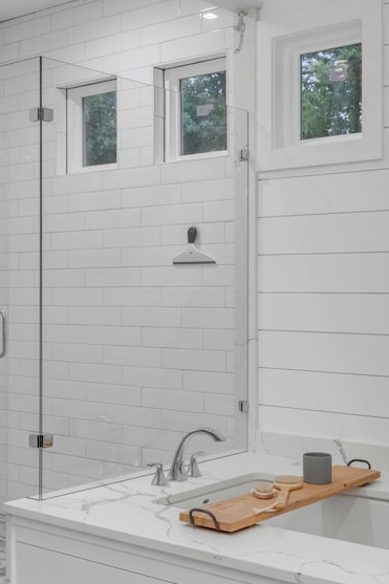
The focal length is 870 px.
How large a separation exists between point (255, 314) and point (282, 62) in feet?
3.39

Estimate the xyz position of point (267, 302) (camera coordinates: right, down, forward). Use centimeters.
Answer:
(30, 4, 353)

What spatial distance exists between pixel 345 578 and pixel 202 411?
1.34 m

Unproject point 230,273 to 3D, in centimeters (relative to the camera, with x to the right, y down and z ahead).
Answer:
(14, -7, 345)

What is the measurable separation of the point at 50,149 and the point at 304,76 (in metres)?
1.21

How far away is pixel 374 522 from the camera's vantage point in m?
2.95

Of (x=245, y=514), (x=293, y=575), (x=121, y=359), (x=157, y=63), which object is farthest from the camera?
(x=157, y=63)

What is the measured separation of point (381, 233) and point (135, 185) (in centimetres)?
91

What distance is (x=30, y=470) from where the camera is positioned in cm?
284

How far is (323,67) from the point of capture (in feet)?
11.3

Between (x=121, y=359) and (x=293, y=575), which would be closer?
(x=293, y=575)

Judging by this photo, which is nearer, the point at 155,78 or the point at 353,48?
the point at 353,48

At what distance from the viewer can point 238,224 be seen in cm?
351

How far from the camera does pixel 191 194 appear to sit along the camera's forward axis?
10.8ft

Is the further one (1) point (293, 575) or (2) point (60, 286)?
(2) point (60, 286)

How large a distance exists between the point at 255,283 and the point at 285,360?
0.33 meters

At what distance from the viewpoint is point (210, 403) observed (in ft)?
11.1

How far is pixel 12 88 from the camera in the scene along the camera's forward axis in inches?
114

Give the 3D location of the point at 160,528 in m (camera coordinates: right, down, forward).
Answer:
(-0.10, 0.67, 2.49)

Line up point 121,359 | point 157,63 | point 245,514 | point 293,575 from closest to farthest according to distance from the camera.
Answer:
point 293,575 → point 245,514 → point 121,359 → point 157,63

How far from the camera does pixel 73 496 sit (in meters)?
2.86

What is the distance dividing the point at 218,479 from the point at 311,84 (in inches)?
62.5

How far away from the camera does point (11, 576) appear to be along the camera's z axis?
277cm
